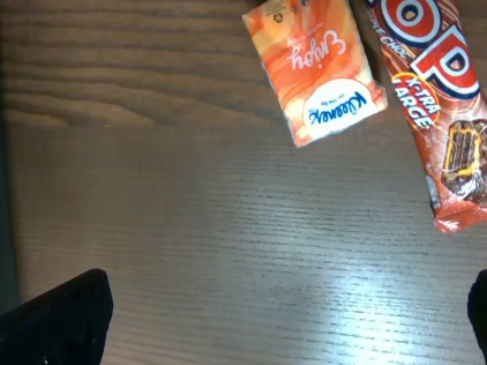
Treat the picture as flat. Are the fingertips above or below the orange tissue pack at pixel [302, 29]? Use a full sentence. The fingertips appear below the orange tissue pack at pixel [302, 29] in the picture.
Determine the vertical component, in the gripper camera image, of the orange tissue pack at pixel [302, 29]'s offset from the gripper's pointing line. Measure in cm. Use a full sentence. The up/down move of the end effector in its own frame that lines it up with the orange tissue pack is 5 cm up.
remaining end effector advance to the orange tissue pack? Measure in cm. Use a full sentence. In the pointing direction, the distance still to close between the jaws and the orange tissue pack is 12 cm.
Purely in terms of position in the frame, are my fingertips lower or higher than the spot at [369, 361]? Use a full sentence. The fingertips are higher in the frame.
